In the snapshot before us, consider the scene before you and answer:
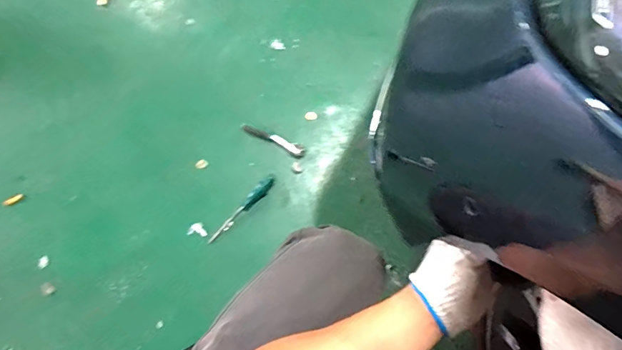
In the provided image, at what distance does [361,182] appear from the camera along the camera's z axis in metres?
0.899

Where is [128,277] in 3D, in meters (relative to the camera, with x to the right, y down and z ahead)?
(-0.358, 0.201, 0.834)

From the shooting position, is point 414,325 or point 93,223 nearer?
point 414,325

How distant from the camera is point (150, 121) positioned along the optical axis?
3.209 ft

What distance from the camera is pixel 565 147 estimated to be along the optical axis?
1.669 feet

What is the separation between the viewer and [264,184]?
87.9cm

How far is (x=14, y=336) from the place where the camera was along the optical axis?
0.796 metres

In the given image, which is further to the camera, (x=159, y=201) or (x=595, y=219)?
(x=159, y=201)

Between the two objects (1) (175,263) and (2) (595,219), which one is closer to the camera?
(2) (595,219)

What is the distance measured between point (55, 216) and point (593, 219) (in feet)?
3.033

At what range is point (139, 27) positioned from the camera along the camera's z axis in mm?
1007

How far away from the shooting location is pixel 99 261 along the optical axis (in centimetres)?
84.4

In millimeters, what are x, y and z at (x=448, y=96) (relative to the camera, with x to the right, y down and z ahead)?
(179, -103, 559)

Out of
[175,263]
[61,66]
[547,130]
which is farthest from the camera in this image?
[61,66]

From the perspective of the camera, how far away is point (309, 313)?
0.492 metres

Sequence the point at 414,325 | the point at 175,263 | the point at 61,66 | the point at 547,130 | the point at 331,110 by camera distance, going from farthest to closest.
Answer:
the point at 61,66, the point at 331,110, the point at 175,263, the point at 547,130, the point at 414,325

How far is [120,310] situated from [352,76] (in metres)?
0.677

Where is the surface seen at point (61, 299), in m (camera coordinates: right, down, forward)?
(-0.482, 0.240, 0.819)

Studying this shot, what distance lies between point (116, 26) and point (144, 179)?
0.389 m

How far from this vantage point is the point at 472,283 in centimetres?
46.2

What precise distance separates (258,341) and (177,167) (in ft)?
1.764

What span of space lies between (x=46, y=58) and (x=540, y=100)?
1.060 m

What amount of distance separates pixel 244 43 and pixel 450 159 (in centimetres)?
59.4
